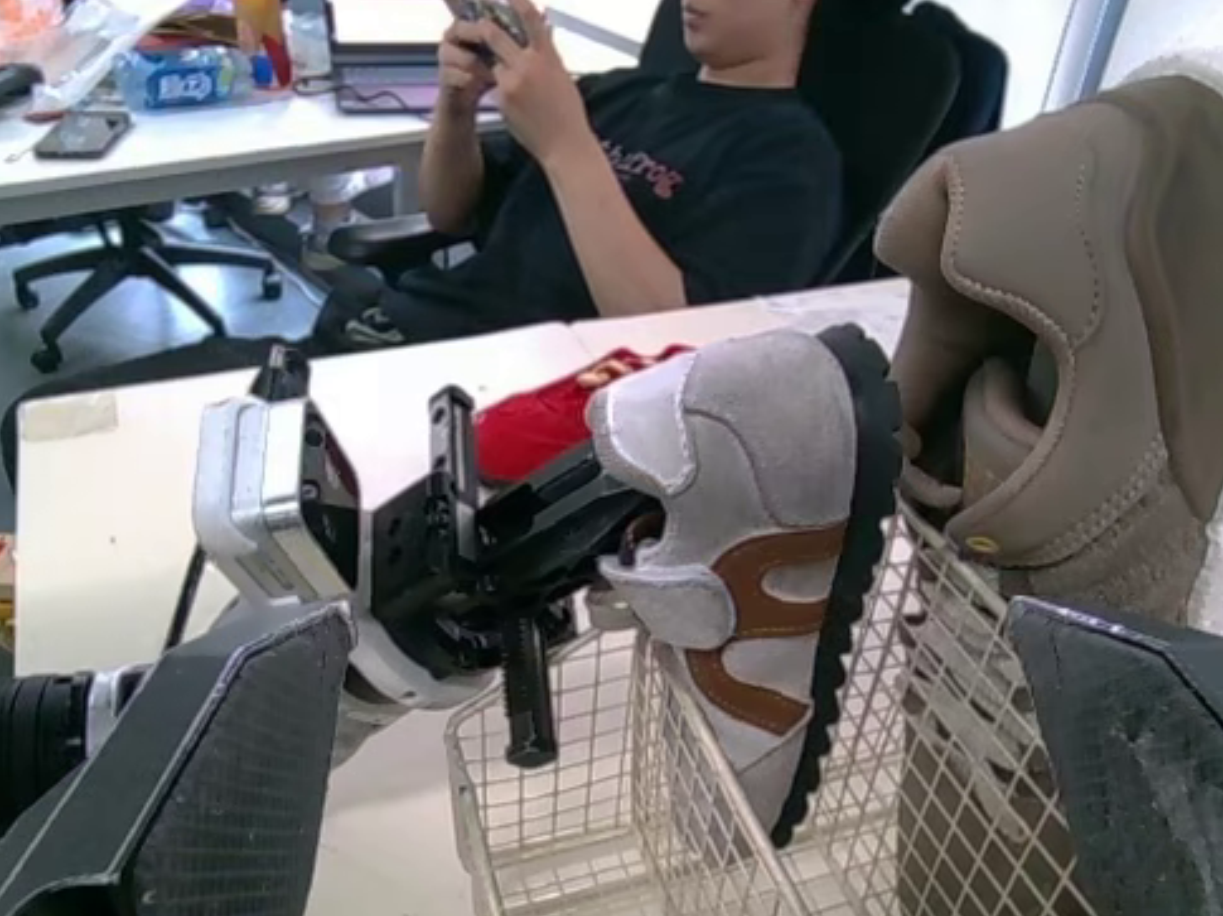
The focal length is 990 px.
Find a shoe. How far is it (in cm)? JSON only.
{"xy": [757, 437], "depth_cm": 22.0}
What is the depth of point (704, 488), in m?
0.222
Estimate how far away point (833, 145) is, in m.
1.002
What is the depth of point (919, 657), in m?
0.305
